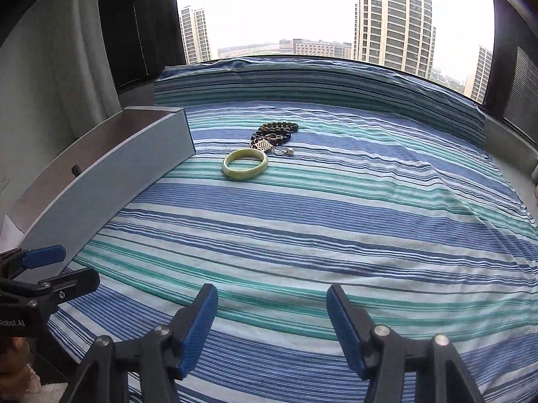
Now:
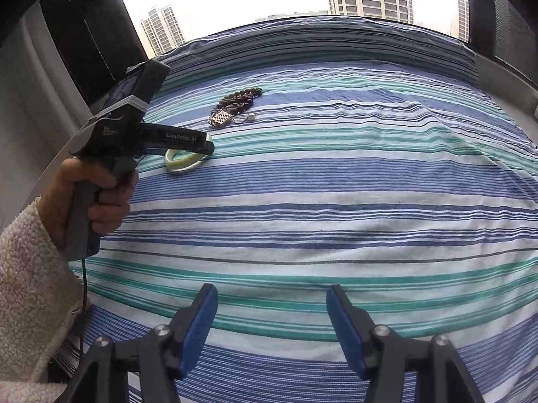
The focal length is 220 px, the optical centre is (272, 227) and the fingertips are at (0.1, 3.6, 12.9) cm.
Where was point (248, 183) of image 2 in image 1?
[290, 212]
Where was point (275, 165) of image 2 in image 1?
[312, 201]
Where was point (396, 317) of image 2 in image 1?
[396, 328]
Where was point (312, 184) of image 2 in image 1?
[342, 223]
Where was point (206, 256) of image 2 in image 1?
[252, 267]
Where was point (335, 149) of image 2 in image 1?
[360, 197]
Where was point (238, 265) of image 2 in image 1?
[281, 278]
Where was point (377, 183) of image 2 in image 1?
[389, 230]
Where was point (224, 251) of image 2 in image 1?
[269, 266]
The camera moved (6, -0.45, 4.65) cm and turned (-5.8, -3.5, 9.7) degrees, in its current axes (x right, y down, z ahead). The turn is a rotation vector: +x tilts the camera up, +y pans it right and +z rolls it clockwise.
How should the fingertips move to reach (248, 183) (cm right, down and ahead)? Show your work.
Match in image 1: (290, 212)
Lens distortion: small
With the camera's turn undone = (290, 212) rotated by (5.8, 3.5, -9.7) degrees = (299, 185)
Parallax in x = 299 - 248 = 51 px
Pixels from centre = 299 - 272 = 27 px
Depth = (focal length * move right - pixels from centre * move ahead) / parallax = (220 * 6 - 27 * 4.65) / 51 = (1320 - 125.55) / 51 = 1194.45 / 51 = 23.4 cm
Right of the camera = (x - centre x) * depth / focal length = (248 - 272) * 23.4 / 220 = -2.6 cm
Down from the camera = (y - centre y) * depth / focal length = (183 - 227) * 23.4 / 220 = -4.7 cm
Offset = (right, down, depth) - fingertips = (-2.6, -4.7, 23.4) - (0.1, 3.6, 12.9) = (-2.7, -8.3, 10.5) cm
Between the fingers? no
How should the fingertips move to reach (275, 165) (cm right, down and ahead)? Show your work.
Match in image 1: (312, 201)
Lens distortion: small
With the camera's turn undone = (312, 201) rotated by (5.8, 3.5, -9.7) degrees = (320, 170)
Parallax in x = 320 - 275 = 45 px
Pixels from centre = 320 - 272 = 48 px
Depth = (focal length * move right - pixels from centre * move ahead) / parallax = (220 * 6 - 48 * 4.65) / 45 = (1320 - 223.2) / 45 = 1096.8 / 45 = 24.4 cm
Right of the camera ≈ 0.2 cm
Down from the camera ≈ -7.1 cm
Offset = (right, down, depth) - fingertips = (0.2, -7.1, 24.4) - (0.1, 3.6, 12.9) = (0.1, -10.7, 11.5) cm
Between the fingers? no
